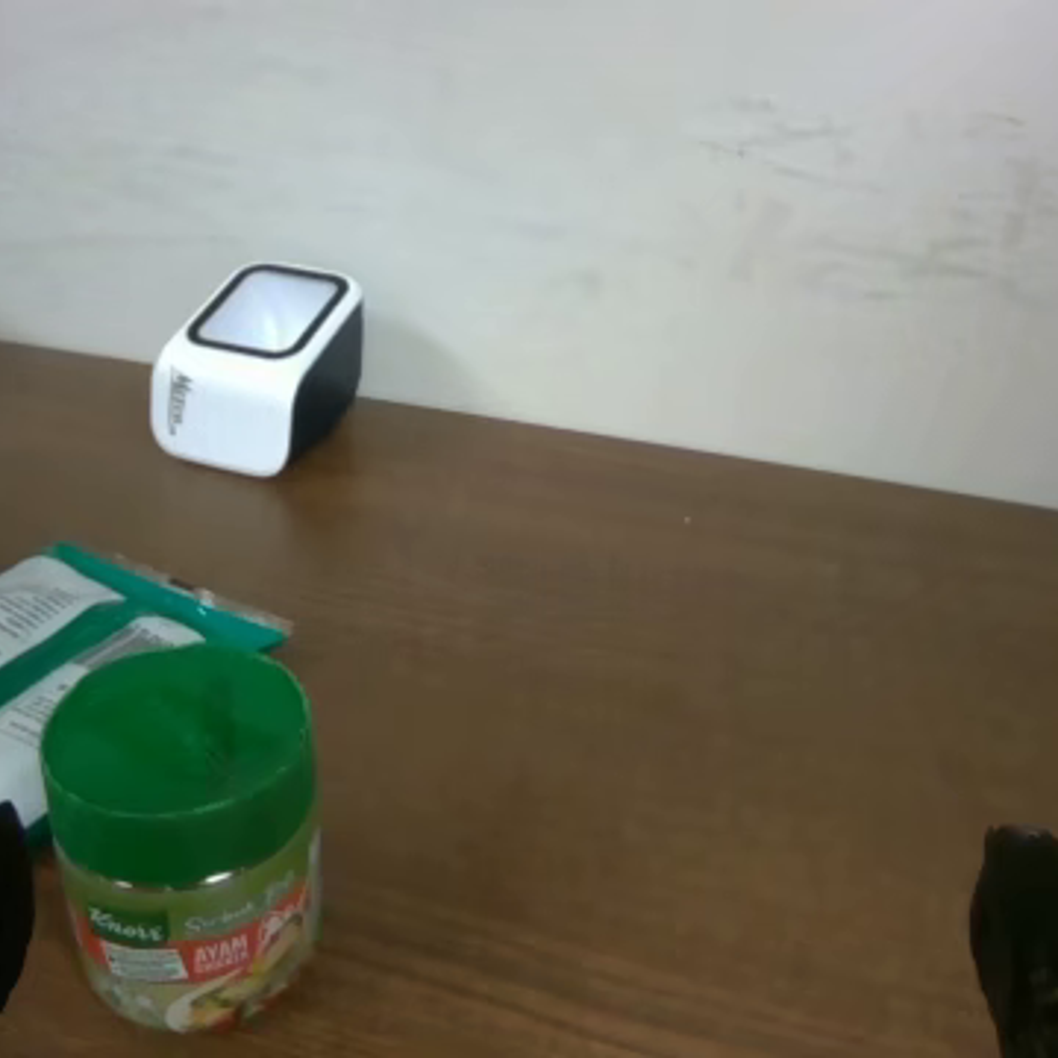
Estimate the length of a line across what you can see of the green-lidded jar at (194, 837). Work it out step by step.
Actual size ≈ 6.1 cm
Edges: (60, 854), (317, 822)
Size in the image = √((317 − 60)² + (854 − 822)²) = 259 px
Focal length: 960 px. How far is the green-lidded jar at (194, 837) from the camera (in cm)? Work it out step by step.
Distance from the camera = focal length × actual size ÷ size in the image = 960 × 6.1 ÷ 259 = 22.6 cm
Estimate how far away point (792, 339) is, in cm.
57.2
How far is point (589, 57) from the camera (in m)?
0.529
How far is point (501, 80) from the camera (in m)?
0.546
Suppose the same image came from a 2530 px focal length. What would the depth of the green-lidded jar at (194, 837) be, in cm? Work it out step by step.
Distance from the camera = focal length × actual size ÷ size in the image = 2530 × 6.1 ÷ 259 = 59.6 cm
